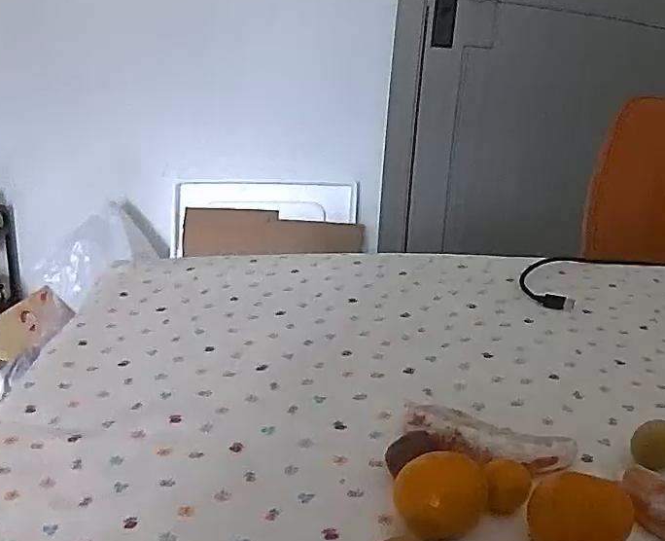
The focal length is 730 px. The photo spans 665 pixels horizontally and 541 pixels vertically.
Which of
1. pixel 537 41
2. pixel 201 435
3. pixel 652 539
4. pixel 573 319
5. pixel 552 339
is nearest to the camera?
pixel 652 539

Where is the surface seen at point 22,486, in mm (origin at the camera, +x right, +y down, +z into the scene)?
(-154, 95, 316)

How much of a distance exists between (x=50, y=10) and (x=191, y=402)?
163.1cm

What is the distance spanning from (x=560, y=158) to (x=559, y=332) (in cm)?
140.7

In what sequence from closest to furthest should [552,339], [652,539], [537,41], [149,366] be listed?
[652,539] < [149,366] < [552,339] < [537,41]

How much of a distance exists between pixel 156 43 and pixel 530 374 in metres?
1.550

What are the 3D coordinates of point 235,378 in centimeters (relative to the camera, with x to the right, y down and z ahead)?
(-5.8, 6.2, 42.4)

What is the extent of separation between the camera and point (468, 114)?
1.764m

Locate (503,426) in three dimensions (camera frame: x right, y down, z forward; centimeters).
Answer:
(9.1, 8.3, 37.3)

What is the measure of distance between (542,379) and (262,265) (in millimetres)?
277

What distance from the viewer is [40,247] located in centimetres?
187.3

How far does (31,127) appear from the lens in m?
1.776

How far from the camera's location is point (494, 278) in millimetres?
591

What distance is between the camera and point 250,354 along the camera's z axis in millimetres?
454

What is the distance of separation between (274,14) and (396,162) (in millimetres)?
485

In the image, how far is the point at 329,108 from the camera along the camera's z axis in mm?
1777

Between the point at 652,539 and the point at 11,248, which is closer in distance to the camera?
the point at 652,539

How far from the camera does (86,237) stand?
1653 mm

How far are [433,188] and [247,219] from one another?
18.53 inches

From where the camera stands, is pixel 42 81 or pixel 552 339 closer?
pixel 552 339

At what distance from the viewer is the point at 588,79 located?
1729 mm

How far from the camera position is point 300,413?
0.385 metres

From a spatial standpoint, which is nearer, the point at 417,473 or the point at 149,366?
the point at 417,473
